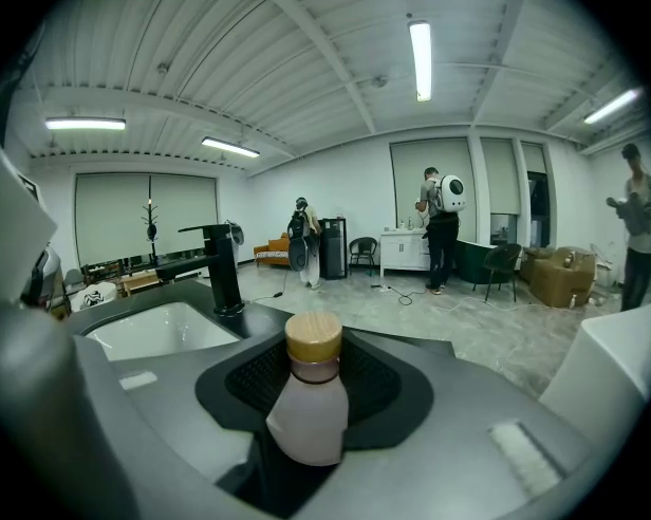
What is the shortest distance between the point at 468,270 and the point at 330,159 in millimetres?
3370

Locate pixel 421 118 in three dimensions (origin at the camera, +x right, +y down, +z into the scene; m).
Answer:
(1.700, -2.449, 1.998)

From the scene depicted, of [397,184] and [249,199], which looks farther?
[249,199]

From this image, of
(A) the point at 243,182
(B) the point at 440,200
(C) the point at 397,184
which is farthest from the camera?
(A) the point at 243,182

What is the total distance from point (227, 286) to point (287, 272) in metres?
3.160

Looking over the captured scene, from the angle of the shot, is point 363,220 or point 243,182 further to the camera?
point 243,182

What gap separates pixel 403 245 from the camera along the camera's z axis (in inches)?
96.58

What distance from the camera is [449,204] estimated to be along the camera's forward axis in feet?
5.242

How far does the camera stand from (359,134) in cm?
260.6

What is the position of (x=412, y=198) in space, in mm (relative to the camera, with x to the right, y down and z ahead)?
(1667, -1166, 2727)

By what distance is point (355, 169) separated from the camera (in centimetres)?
300.8

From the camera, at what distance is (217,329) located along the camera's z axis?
0.264 metres

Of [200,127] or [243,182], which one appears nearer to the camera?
[200,127]

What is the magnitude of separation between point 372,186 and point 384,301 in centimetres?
226.7

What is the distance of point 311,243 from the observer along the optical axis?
220.3 centimetres

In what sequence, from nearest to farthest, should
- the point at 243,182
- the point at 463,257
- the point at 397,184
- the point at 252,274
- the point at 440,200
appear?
the point at 440,200 < the point at 463,257 < the point at 397,184 < the point at 252,274 < the point at 243,182

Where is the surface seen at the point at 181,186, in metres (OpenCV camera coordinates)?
(-3.507, -1.776, 2.852)

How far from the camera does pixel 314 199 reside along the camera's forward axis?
11.569 feet

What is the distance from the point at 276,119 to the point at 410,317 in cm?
346.0

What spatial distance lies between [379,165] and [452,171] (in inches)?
55.57

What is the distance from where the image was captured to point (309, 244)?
2188 millimetres

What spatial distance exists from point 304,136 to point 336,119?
816mm

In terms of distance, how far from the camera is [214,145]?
1958mm
